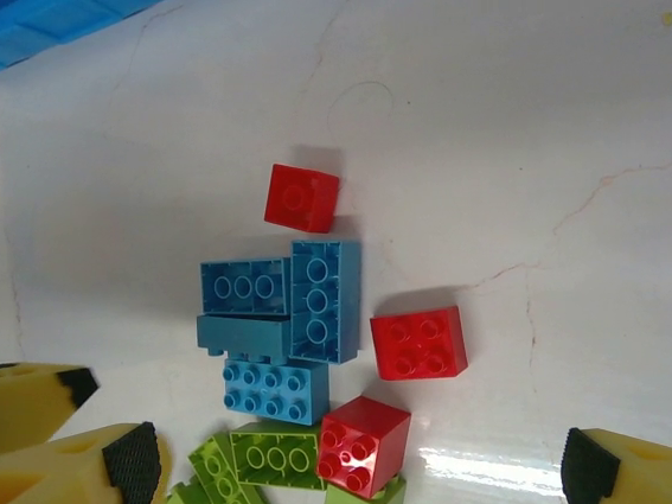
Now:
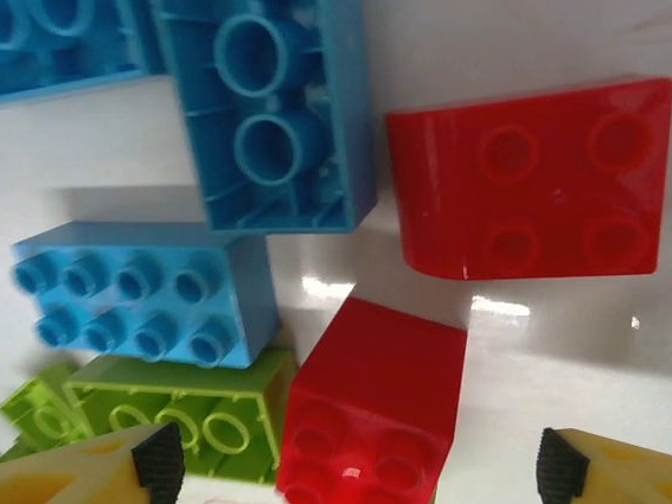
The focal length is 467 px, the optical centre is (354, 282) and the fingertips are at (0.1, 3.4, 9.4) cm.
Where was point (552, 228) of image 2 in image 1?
[414, 359]
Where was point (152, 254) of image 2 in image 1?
[279, 369]
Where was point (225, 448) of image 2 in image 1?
[298, 468]
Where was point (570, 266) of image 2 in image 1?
[422, 373]
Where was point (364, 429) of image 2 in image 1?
[349, 436]
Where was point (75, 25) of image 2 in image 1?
[268, 295]
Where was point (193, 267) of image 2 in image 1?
[296, 375]
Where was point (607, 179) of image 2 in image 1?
[428, 341]
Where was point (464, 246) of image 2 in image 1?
[387, 366]
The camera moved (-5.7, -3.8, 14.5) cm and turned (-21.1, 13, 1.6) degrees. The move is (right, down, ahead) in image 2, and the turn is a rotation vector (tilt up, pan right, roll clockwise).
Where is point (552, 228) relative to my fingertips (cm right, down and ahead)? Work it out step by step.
Same point in image 1: (414, 359)
Lens distortion: small
With the camera's turn undone = (414, 359) rotated by (21.1, -13, -1.6) degrees = (306, 184)
Parallax in x = 306 - 552 = -246 px
Pixels from centre = 306 - 354 = -48 px
Depth = (focal length * move right - pixels from centre * move ahead) / parallax = (467 * (-5.7) - (-48) * 14.5) / (-246) = (-2661.9 - (-696)) / (-246) = -1965.9 / (-246) = 8.0 cm
Right of the camera = (x - centre x) * depth / focal length = (552 - 354) * 8.0 / 467 = 3.4 cm
Down from the camera = (y - centre y) * depth / focal length = (228 - 282) * 8.0 / 467 = -0.9 cm
Offset = (right, down, depth) - fingertips = (3.4, -0.9, 8.0) - (0.1, 3.4, 9.4) = (3.3, -4.3, -1.4) cm
Between the fingers? no
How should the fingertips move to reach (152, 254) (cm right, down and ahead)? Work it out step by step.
Same point in image 1: (279, 369)
Lens distortion: small
With the camera's turn undone = (279, 369) rotated by (21.1, -13, -1.6) degrees = (163, 198)
Parallax in y = 198 - 254 = -56 px
Pixels from centre = 198 - 282 = -84 px
Depth = (focal length * move down - pixels from centre * move ahead) / parallax = (467 * (-3.8) - (-84) * 14.5) / (-56) = (-1774.6 - (-1218)) / (-56) = -556.6 / (-56) = 9.9 cm
Right of the camera = (x - centre x) * depth / focal length = (152 - 354) * 9.9 / 467 = -4.3 cm
Down from the camera = (y - centre y) * depth / focal length = (254 - 282) * 9.9 / 467 = -0.6 cm
Offset = (right, down, depth) - fingertips = (-4.3, -0.6, 9.9) - (0.1, 3.4, 9.4) = (-4.4, -4.0, 0.5) cm
Between the fingers? no
